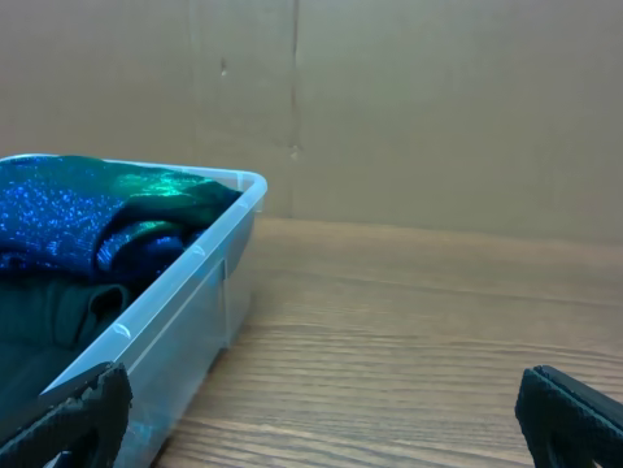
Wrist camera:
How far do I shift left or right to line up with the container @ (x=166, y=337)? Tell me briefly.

Best guess: 9.2 centimeters left.

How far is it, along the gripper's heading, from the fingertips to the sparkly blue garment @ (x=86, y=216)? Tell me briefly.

Still 16.7 centimeters.

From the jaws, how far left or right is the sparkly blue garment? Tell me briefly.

14.8 centimeters left, roughly.

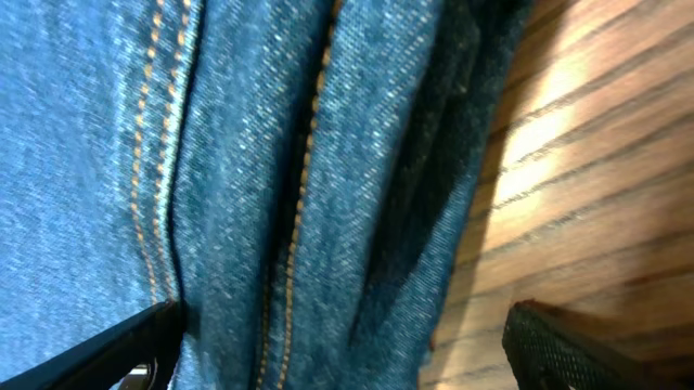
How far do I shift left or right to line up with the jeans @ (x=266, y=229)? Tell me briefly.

Best guess: 1.6 centimeters left.

